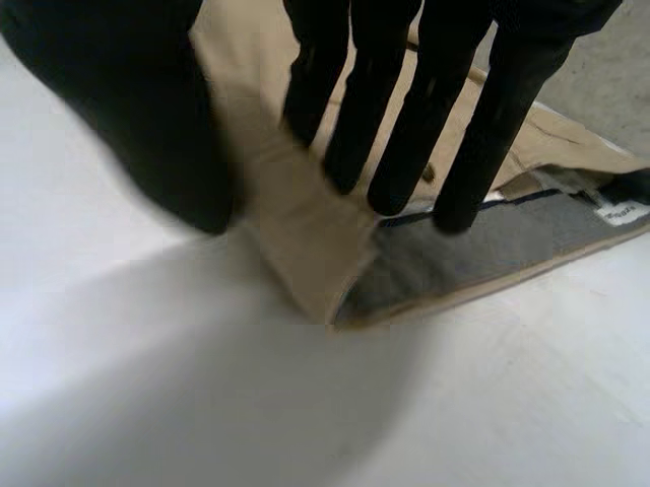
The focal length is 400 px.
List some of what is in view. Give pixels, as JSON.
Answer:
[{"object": "shorts", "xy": [305, 233]}]

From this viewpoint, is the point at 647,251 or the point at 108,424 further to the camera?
the point at 647,251

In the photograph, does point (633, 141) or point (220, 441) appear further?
point (633, 141)

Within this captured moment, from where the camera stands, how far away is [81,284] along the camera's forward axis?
152mm

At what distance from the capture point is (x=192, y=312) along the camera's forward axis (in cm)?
15.0

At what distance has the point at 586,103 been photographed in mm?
571

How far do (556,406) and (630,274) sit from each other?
0.134 m

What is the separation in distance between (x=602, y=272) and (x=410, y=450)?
0.168 metres

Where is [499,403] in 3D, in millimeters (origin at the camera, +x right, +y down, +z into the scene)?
(62, 57, 139)

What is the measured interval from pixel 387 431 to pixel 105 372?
0.094 m

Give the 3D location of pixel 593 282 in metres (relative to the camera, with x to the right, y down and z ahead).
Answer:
(0.143, 0.022, 0.209)

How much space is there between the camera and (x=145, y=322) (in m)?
0.146

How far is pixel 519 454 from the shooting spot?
0.422 ft

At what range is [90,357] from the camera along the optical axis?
0.442 feet

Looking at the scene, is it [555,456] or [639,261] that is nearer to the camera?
[555,456]

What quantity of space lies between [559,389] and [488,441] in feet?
0.128

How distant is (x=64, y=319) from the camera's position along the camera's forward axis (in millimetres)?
143

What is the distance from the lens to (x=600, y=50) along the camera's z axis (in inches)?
21.43
